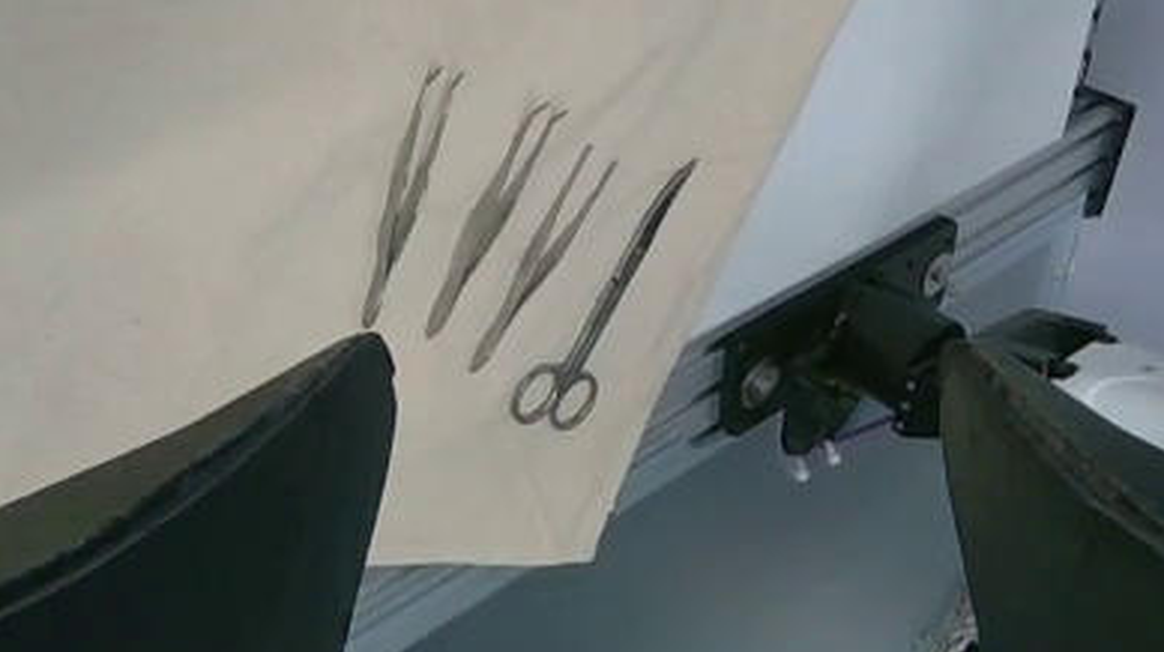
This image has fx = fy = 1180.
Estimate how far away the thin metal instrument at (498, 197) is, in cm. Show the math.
Real size ≈ 9.7 cm
Edges: (425, 331), (550, 105)
Apparent size = √((550 - 425)² + (331 - 105)²) = 258 px
Distance from the camera = focal length × real size / apparent size = 1180 × 9.7 / 258 = 44.4 cm
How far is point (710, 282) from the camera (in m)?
0.57
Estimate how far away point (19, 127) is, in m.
0.31
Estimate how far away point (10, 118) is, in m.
0.31
